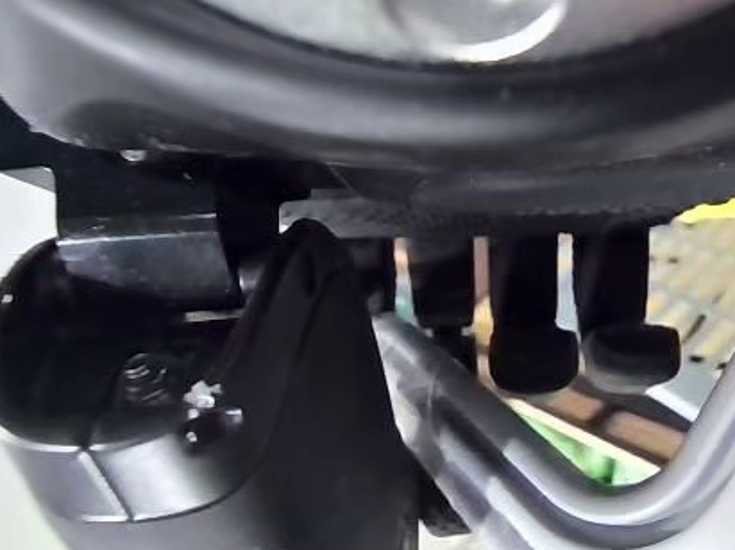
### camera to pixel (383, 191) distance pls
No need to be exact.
approx. 6 cm

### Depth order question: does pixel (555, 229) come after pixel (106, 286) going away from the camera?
yes

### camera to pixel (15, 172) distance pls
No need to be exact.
approx. 7 cm

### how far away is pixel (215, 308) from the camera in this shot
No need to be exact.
approx. 6 cm

